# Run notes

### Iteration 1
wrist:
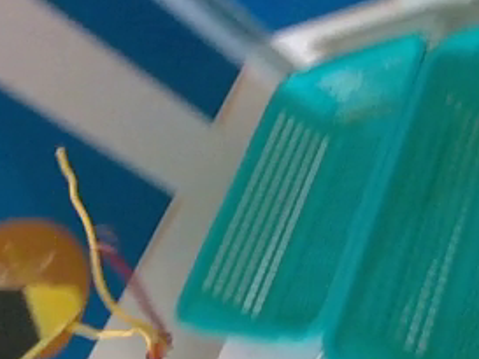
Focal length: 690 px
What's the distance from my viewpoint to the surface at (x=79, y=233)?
The depth of the surface at (x=79, y=233) is 847 mm.

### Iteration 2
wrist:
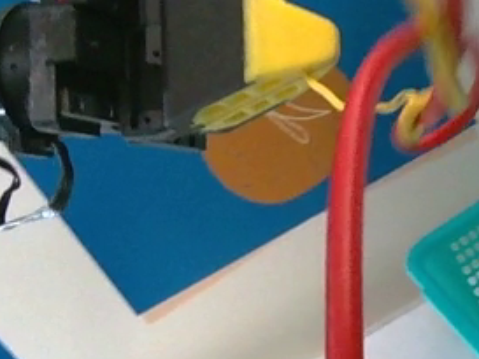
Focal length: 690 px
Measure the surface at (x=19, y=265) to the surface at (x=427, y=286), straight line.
Between the surface at (x=19, y=265) and the surface at (x=427, y=286), the distance is 388 mm.
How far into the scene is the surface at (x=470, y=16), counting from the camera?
The distance between the lens and the surface at (x=470, y=16) is 668 mm.

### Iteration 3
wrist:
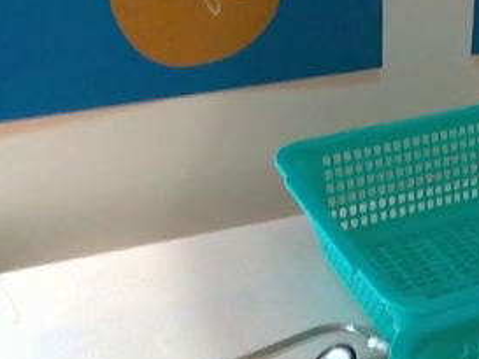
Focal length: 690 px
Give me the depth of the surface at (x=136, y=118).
The distance between the lens and the surface at (x=136, y=118) is 702 mm.
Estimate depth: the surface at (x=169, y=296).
The distance from the camera to the surface at (x=169, y=296) is 627 mm.

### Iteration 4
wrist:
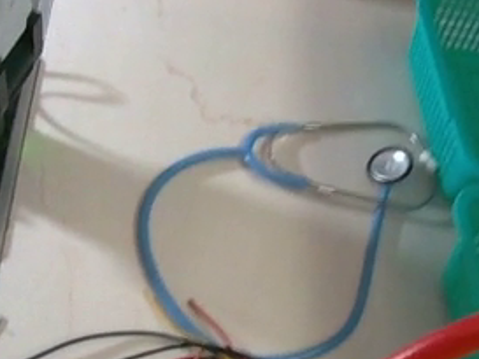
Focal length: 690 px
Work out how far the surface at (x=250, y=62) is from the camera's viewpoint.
Judging by eye, the surface at (x=250, y=62) is 706 mm from the camera.
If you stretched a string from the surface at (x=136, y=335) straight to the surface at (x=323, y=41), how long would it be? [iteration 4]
The direct distance between the surface at (x=136, y=335) and the surface at (x=323, y=41) works out to 377 mm.
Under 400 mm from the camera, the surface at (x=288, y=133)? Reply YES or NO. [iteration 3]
NO.
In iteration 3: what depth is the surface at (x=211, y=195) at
The distance from the camera to the surface at (x=211, y=195) is 760 mm.
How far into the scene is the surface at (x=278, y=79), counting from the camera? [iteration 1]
The z-distance from the camera to the surface at (x=278, y=79) is 982 mm.
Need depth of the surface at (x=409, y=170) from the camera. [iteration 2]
The camera sees the surface at (x=409, y=170) at a depth of 726 mm.
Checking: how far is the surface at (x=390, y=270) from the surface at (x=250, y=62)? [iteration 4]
A string stretched from the surface at (x=390, y=270) to the surface at (x=250, y=62) would measure 254 mm.
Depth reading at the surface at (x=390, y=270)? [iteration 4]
The z-distance from the camera to the surface at (x=390, y=270) is 620 mm.
